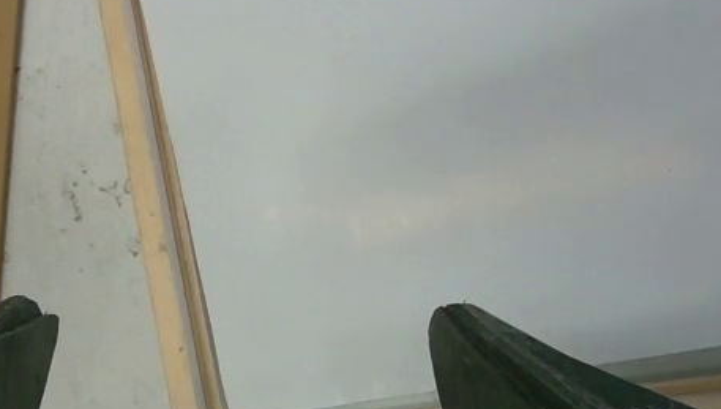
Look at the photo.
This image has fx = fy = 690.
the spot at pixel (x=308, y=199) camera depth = 12.3 inches
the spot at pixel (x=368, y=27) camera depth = 12.1 inches
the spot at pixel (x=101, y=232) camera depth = 13.9 inches
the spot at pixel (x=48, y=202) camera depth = 14.4 inches
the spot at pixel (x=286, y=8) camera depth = 12.6 inches
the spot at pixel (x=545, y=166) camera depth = 11.0 inches
